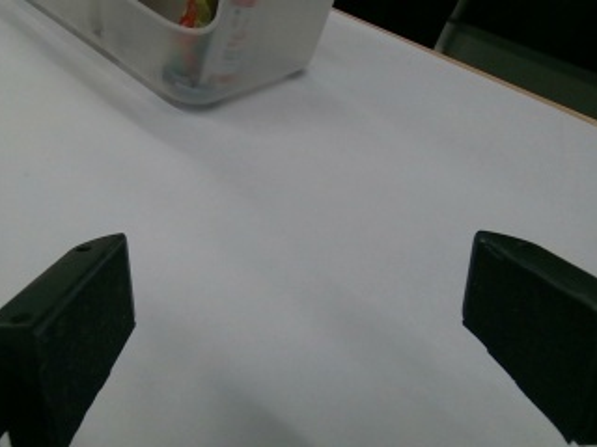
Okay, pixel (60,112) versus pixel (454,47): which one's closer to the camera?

Pixel (60,112)

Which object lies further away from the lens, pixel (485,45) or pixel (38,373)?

Pixel (485,45)

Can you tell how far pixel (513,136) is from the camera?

318 mm

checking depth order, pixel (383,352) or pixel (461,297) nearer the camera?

Pixel (383,352)

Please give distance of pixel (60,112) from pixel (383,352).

207 mm

